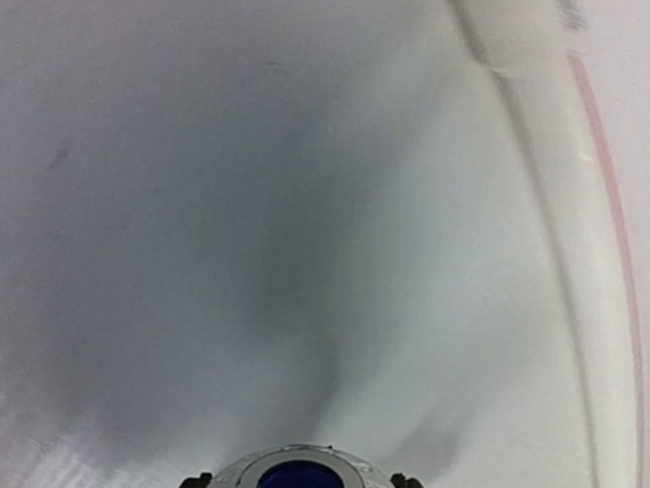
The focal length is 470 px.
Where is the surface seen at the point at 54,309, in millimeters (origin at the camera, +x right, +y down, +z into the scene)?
(-73, 18, 111)

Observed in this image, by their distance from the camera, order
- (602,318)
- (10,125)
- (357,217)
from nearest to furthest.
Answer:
(10,125)
(357,217)
(602,318)

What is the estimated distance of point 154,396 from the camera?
0.409ft

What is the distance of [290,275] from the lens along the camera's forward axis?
0.452 feet

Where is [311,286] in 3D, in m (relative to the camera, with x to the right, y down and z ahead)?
(-0.004, 0.013, 0.141)

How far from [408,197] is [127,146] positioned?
88 mm

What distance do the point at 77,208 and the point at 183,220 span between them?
29 millimetres

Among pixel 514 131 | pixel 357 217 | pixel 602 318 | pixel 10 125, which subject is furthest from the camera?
pixel 602 318

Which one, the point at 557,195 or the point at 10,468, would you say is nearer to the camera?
the point at 10,468

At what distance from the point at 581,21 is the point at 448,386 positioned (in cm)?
17.7

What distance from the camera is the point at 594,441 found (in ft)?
0.725

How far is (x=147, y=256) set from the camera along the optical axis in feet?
0.396

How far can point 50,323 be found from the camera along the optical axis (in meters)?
0.111

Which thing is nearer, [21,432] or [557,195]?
[21,432]

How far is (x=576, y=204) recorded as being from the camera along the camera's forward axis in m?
0.188

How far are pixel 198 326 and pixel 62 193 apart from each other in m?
0.053

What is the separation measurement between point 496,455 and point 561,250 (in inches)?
3.74

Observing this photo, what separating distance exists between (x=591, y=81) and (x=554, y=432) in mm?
170

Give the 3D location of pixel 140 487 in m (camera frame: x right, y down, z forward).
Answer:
(-0.057, 0.076, 0.125)

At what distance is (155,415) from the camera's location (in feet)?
0.411

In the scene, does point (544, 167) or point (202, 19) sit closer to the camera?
point (202, 19)

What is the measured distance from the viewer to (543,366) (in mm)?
189

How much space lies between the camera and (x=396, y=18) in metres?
0.142
